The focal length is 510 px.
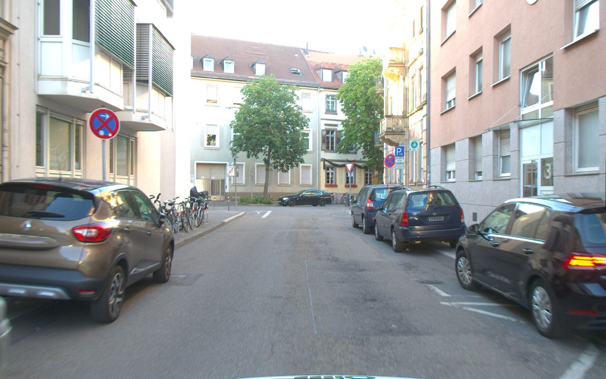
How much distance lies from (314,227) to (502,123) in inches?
360

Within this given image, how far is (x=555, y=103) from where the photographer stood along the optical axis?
38.8 ft

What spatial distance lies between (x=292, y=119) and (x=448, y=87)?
92.1 ft

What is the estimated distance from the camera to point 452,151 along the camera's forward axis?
67.3ft

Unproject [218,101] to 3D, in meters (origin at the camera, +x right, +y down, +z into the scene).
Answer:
(-9.09, -8.17, 51.64)

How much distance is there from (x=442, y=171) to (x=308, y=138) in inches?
1387

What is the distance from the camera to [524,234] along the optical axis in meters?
6.59

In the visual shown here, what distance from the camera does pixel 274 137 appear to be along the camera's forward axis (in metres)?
44.3

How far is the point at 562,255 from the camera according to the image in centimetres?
517

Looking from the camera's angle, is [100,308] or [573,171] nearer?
[100,308]

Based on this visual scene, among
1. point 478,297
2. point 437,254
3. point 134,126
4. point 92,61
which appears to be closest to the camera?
point 478,297

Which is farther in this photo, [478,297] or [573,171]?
[573,171]

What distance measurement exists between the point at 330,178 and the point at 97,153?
42.8 metres

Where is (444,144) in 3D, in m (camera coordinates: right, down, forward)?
(5.71, -1.65, 21.25)

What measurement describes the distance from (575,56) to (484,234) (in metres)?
5.82

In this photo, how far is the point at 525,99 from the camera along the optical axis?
1369 cm

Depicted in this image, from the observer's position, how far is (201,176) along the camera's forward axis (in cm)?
5148

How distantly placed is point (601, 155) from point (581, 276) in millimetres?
6199

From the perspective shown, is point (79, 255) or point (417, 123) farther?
point (417, 123)

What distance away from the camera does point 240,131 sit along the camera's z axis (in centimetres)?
4562

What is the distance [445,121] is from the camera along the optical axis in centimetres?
2059

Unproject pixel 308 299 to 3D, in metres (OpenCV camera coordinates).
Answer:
(0.00, 1.47, 6.94)

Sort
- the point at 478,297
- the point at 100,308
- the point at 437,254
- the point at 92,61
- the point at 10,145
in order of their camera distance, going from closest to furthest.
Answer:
the point at 100,308 < the point at 478,297 < the point at 10,145 < the point at 92,61 < the point at 437,254
